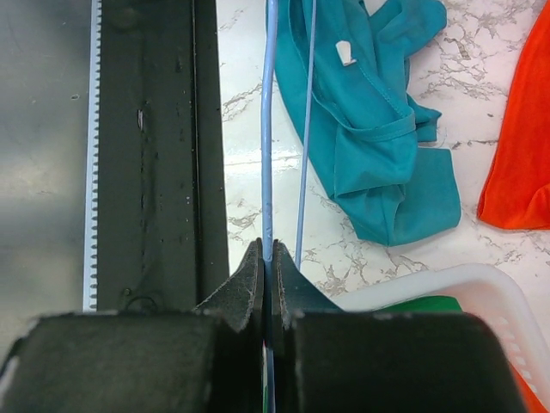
Distance between the t-shirt at (369, 129) and the white basket at (447, 288) please
(in cm) Reply in plain English.

My estimate is 15.1cm.

From where this photo was taken, how far away is the surface at (186, 265)? (in cm) Reply in plain English.

37.5cm from the camera.

Estimate the real-world distance between the surface at (494, 151) and the surface at (186, 265). (in cm) Reply in plain English.

I'd say 37.5cm.

What's farther from the viewpoint: the surface at (18, 21) or the white basket at (447, 288)? Reply in plain English.

My answer is the surface at (18, 21).

